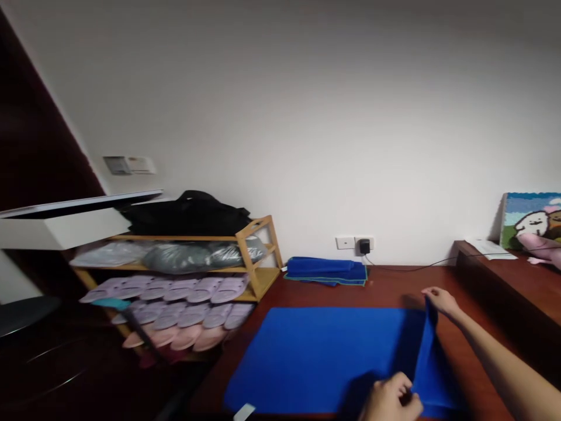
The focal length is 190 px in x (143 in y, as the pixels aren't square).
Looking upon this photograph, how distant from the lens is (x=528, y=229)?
0.459m

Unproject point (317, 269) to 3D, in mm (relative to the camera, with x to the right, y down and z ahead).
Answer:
(162, 352, 846)

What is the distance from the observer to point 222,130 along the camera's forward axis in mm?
1225

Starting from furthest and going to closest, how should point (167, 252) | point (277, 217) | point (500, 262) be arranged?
point (277, 217) > point (167, 252) > point (500, 262)

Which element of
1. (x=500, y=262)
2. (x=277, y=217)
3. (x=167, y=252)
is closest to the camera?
(x=500, y=262)

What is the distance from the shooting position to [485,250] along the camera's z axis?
51.9 centimetres

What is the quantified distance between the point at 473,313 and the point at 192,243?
1.034 meters

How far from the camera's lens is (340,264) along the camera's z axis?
2.699ft

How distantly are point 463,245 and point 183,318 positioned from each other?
1302 millimetres

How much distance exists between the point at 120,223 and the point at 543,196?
1.620m

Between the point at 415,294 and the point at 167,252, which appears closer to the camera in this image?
the point at 415,294

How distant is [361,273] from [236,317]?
581 millimetres

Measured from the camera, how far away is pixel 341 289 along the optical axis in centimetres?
71.8

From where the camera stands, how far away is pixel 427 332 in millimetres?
382

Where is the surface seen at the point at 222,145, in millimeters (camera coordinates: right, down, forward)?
(-288, -475, 1205)

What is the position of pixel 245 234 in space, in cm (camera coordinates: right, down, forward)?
(-10.4, 10.4, 70.6)

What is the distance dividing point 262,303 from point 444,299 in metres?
0.640

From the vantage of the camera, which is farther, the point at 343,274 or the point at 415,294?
the point at 343,274

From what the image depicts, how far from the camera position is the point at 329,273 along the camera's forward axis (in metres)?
0.806

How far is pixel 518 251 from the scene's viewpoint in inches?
18.67

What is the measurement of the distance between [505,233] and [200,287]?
129.7 centimetres

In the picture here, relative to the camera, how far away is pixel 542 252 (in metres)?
0.385
